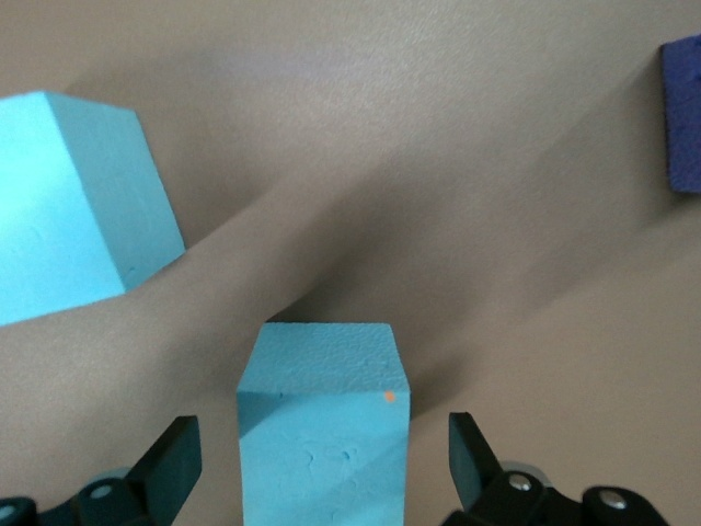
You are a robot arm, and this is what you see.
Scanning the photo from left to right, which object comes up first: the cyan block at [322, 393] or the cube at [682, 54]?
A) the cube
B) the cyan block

B)

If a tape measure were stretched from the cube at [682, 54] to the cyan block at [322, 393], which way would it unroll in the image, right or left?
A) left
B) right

A)

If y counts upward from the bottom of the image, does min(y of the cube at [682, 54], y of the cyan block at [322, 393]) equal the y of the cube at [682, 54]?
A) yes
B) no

B)

